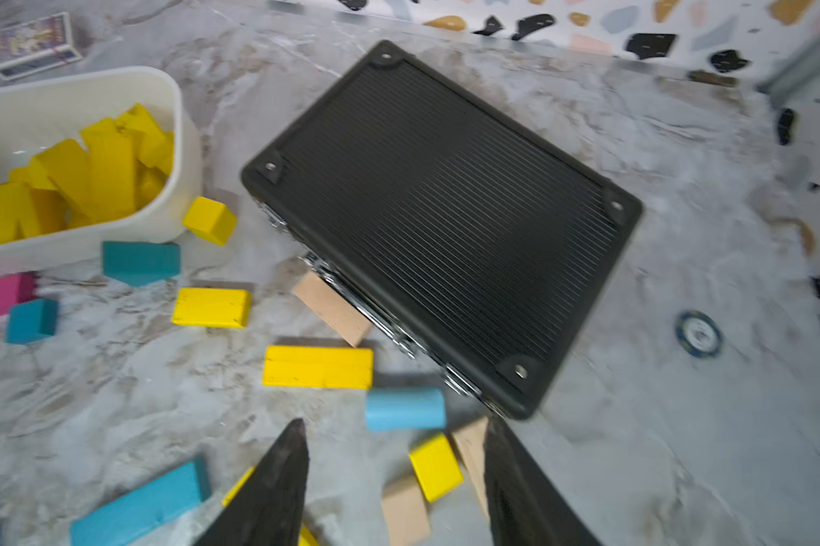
(1) I'm trying to figure out if the white tub or the yellow cube is closer to the camera. Which?
Solution: The yellow cube is nearer.
(2) Does the width of the yellow cube exceed 2 cm?
Solution: yes
(3) If you stretched a string from the yellow cube at (435, 466) straight to the white tub at (80, 82), how long would it be in cm?
Solution: Around 45.0 cm.
